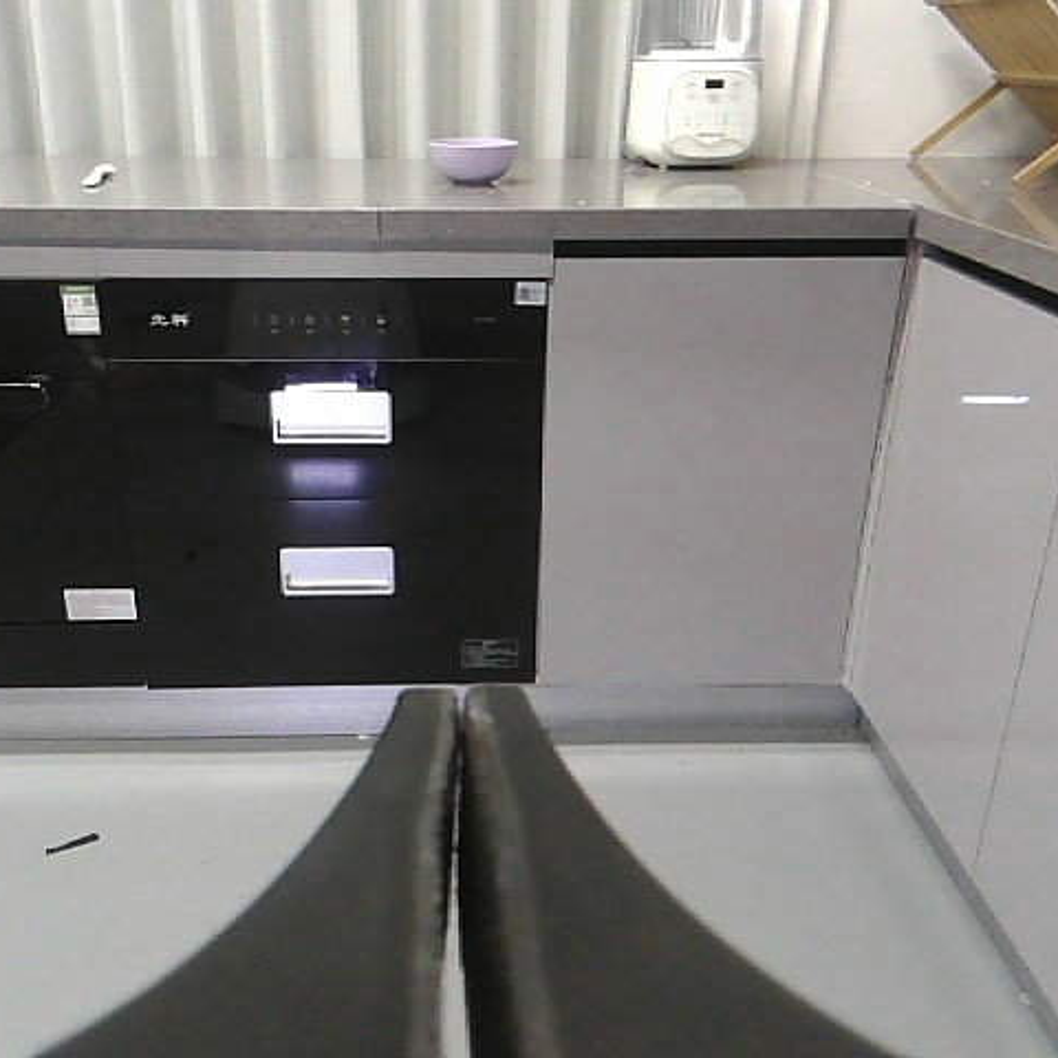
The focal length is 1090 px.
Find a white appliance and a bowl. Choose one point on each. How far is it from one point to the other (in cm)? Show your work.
White appliance: pixel (697, 67), depth ≈ 170.3 cm
Bowl: pixel (472, 159), depth ≈ 154.5 cm
Difference in the image plane ≈ 39.7 cm
Depth difference = 170.3 − 154.5 = 15.8 cm
Total distance = √(difference in the image plane² + depth difference²) = √(39.7² + 15.8²) = 42.7 cm
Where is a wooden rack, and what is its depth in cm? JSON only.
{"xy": [1045, 54], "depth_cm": 160.8}
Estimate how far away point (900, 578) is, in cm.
146.9
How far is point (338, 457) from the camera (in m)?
1.509
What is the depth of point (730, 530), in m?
1.566
